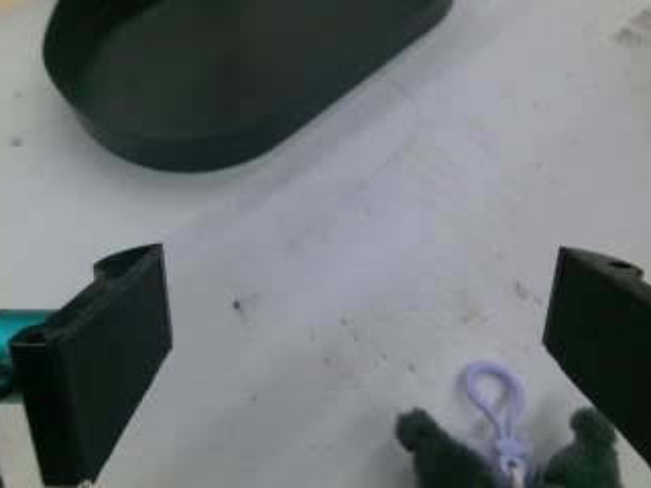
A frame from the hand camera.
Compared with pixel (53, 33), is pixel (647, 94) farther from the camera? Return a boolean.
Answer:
True
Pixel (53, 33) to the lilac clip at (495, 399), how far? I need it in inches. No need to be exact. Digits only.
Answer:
12
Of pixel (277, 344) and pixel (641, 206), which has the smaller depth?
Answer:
pixel (277, 344)
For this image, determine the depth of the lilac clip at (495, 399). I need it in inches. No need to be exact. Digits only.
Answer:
8
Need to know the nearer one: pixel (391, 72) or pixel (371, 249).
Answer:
pixel (371, 249)
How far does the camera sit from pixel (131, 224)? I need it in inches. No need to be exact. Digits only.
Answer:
9
